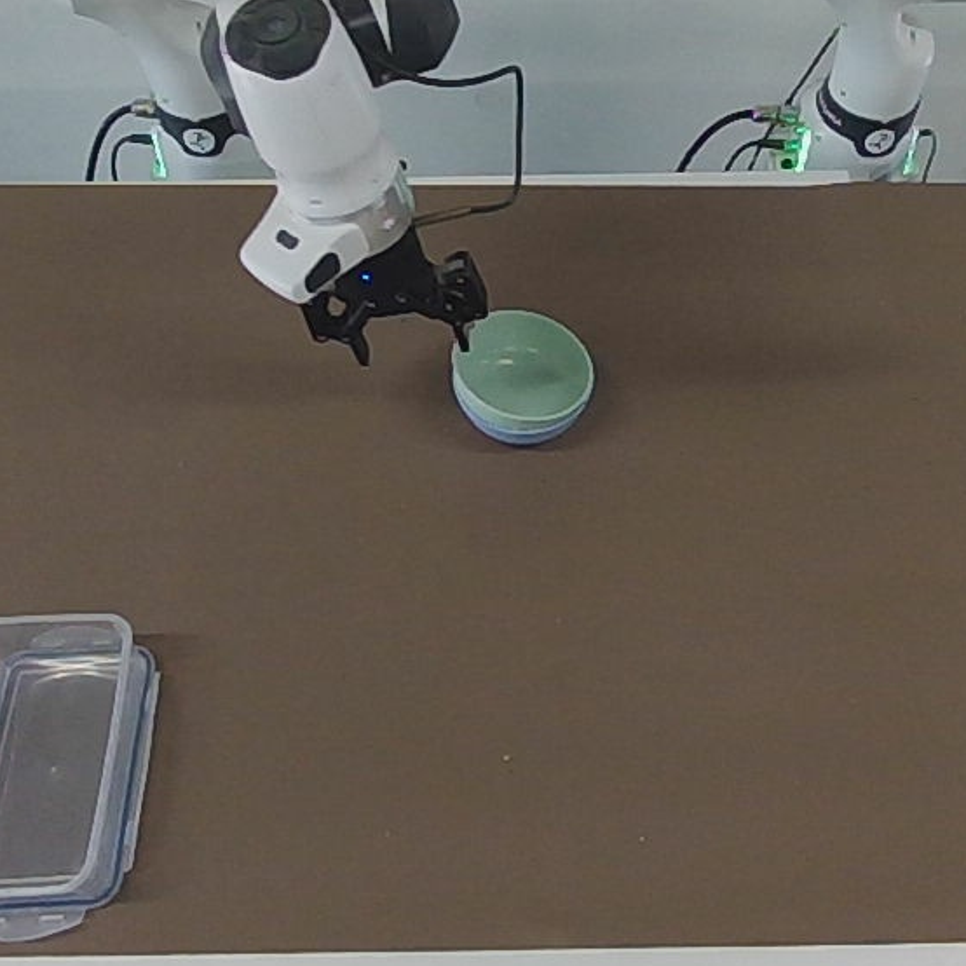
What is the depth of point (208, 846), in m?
0.824
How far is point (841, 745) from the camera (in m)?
0.878
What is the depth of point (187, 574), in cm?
95.4
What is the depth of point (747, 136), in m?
1.456
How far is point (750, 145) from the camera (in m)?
1.455
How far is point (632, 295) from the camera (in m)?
1.155
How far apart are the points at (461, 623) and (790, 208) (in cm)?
62.9
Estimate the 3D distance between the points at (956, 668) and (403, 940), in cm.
50.4
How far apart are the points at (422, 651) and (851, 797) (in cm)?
37.0
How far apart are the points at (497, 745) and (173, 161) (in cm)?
85.7
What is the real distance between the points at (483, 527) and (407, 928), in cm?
33.8
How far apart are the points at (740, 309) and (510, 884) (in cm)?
61.9
